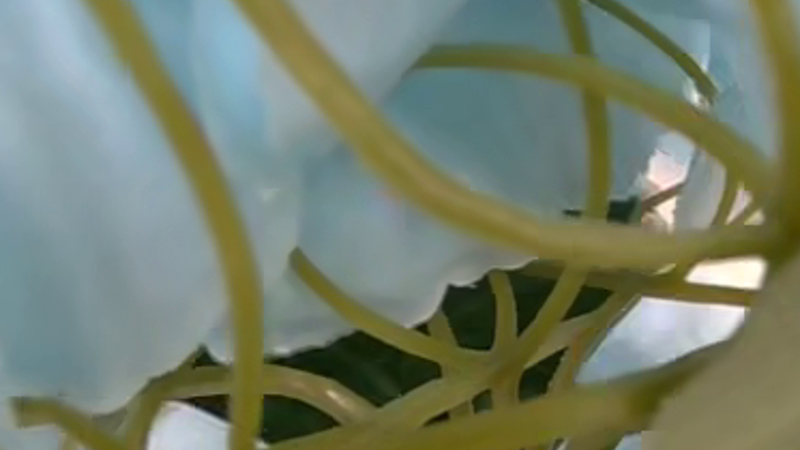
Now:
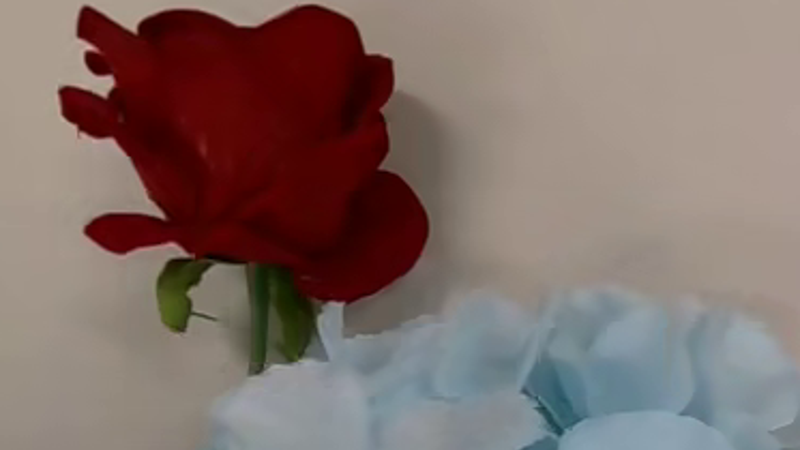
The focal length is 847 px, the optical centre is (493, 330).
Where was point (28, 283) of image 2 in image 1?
out of view
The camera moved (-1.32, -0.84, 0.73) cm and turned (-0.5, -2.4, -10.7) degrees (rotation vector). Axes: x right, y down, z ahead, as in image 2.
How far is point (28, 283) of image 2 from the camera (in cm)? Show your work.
In image 1: out of view, so can't triangulate
Estimated depth ~ 28.6 cm
